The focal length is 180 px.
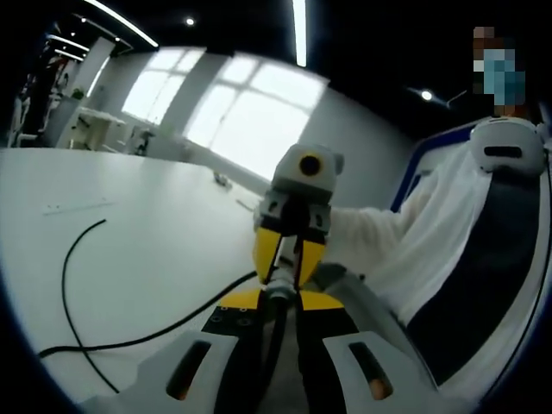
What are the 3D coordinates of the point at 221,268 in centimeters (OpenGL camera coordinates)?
(-16.5, -17.4, -48.7)

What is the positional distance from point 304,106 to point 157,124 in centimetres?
247.6

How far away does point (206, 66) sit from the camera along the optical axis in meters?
2.218

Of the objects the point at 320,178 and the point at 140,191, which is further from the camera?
the point at 140,191

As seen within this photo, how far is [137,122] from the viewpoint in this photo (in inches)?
94.39

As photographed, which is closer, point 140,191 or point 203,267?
point 203,267

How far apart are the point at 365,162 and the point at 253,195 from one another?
157.3 centimetres

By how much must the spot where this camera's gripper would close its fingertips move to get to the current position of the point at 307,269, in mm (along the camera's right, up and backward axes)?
(19, 10, -21)

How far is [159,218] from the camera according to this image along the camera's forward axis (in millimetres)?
526

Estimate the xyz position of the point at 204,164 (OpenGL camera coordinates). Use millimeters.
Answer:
(-1078, 641, -2472)

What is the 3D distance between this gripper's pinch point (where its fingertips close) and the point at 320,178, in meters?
0.142

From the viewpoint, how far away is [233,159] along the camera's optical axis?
2451mm

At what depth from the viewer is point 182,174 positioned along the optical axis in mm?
1188

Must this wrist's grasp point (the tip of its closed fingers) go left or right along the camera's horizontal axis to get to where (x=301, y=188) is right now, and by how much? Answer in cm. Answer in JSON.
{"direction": "right", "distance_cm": 2.4}

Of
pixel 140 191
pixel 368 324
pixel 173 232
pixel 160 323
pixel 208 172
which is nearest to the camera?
pixel 368 324

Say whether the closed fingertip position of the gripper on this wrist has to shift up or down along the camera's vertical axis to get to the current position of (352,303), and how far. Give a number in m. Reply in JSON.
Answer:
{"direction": "down", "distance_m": 0.090}

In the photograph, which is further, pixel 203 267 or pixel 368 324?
pixel 203 267

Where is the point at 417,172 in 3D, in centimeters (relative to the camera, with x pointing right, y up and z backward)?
(185.7, 46.8, -188.2)

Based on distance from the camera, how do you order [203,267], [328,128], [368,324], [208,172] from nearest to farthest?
[368,324]
[203,267]
[208,172]
[328,128]

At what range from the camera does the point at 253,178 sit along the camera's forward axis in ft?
8.004

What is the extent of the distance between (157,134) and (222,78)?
1.444 metres

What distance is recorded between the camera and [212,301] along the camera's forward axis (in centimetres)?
35.0

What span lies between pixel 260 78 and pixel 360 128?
5.342 ft

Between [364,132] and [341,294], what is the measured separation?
2.496 m

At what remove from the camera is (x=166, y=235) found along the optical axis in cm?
47.2

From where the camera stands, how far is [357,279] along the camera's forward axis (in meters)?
0.266

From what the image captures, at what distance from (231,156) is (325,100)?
1.552 meters
